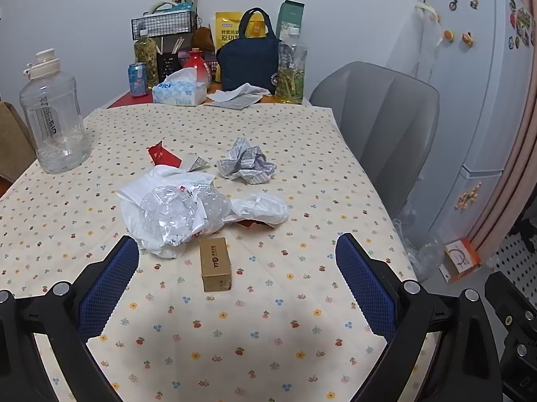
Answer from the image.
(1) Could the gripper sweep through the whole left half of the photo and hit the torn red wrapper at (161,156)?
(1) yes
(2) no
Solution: 1
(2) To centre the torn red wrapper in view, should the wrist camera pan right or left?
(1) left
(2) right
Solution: 1
